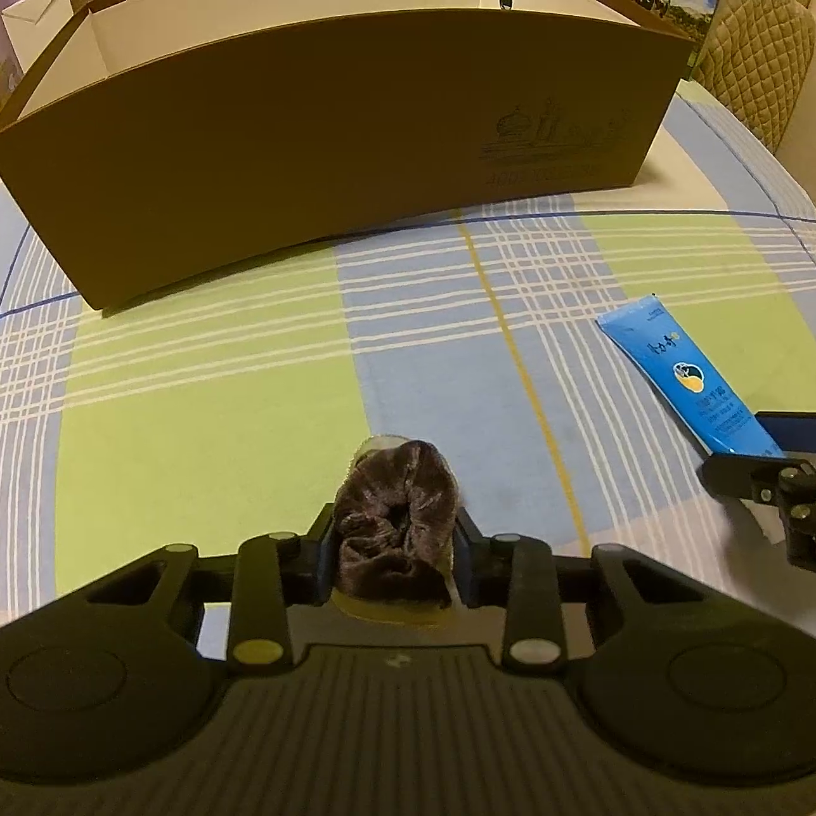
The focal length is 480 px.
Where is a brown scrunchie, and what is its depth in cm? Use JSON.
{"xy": [394, 513], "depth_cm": 13.5}
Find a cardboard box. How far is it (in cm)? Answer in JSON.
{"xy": [168, 141], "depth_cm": 14.8}
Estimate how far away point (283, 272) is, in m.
0.228
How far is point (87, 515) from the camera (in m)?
0.168
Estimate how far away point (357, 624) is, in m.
0.152
